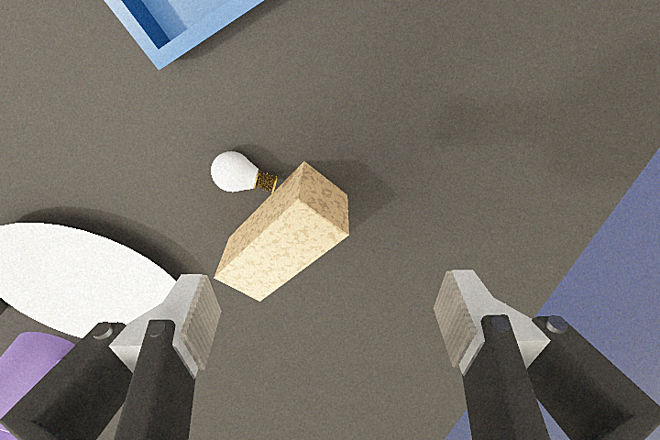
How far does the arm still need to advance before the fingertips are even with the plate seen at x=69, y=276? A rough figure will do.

around 14 cm

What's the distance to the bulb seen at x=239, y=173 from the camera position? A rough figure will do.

around 20 cm

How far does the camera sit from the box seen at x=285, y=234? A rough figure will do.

around 20 cm

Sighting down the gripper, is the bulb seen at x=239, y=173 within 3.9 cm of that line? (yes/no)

no

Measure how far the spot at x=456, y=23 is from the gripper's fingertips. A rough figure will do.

around 16 cm

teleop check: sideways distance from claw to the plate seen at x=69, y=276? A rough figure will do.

left 25 cm

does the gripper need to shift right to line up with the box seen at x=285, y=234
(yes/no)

no

